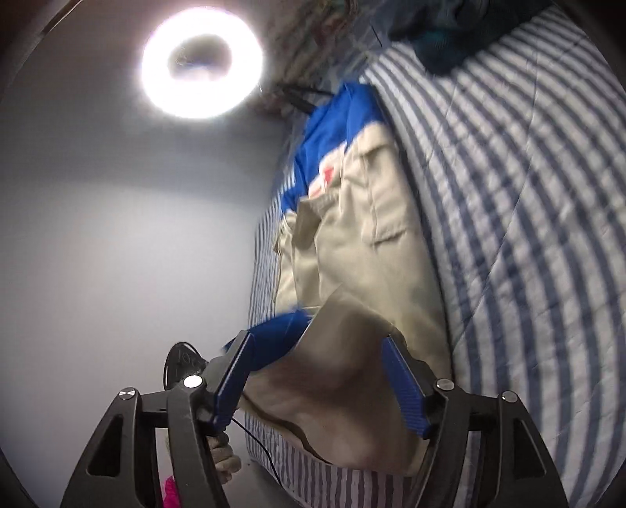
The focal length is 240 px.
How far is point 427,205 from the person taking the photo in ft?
0.62

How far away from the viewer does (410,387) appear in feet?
0.23

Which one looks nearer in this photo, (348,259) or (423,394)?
(423,394)

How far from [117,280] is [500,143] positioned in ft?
2.74

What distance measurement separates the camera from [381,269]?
8.01 inches

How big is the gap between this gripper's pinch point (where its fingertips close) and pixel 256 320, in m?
0.48

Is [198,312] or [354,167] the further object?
[198,312]

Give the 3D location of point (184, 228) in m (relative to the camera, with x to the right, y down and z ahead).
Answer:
(-0.413, -0.147, 0.670)

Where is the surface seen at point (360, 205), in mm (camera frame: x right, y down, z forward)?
(51, -77, 258)

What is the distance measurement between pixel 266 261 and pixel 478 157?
54.3cm

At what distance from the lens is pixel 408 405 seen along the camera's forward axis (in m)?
0.07

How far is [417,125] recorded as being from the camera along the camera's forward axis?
210mm

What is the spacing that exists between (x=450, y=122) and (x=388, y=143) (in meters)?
0.07

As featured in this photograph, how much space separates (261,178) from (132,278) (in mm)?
586

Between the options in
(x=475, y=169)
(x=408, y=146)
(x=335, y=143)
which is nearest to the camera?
(x=475, y=169)

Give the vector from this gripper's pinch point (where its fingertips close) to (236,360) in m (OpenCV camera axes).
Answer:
(-0.032, -0.003, -0.043)

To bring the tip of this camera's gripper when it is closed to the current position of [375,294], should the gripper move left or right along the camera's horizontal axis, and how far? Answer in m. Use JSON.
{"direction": "right", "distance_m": 0.052}

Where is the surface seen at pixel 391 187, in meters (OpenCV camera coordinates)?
(0.072, -0.081, 0.206)

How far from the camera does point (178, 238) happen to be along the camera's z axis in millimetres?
653

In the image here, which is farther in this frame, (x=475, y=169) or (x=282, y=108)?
(x=282, y=108)

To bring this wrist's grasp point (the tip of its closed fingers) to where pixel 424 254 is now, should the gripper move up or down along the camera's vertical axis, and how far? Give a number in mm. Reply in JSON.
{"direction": "up", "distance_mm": 52}

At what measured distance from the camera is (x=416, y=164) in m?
0.21

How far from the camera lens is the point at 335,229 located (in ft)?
0.89

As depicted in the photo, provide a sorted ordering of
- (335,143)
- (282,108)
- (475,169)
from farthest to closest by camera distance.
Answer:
(282,108) > (335,143) > (475,169)

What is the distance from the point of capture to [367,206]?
245mm

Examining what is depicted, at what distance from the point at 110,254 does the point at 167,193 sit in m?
0.28

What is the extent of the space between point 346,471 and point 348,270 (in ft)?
0.72
